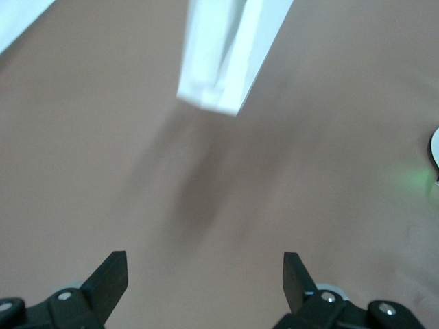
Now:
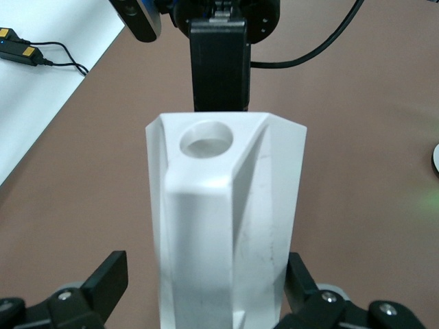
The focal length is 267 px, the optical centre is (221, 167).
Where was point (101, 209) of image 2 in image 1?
[97, 114]
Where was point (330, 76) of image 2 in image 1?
[361, 31]
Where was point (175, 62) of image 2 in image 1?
out of view
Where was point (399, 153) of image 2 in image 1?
[402, 127]
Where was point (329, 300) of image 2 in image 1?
on the gripper
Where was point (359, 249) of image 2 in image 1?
[337, 206]
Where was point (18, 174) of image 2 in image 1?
[11, 57]
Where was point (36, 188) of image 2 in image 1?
[30, 77]
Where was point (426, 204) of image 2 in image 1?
[409, 180]
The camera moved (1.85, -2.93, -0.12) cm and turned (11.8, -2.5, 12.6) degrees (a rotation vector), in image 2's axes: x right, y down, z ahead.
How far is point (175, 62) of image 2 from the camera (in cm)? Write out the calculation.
Match in image 1: out of view, so can't triangulate
Depth: about 75.6 cm
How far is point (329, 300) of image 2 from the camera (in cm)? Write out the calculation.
Match in image 1: it moves with the camera, so can't triangulate
Depth: about 10.3 cm
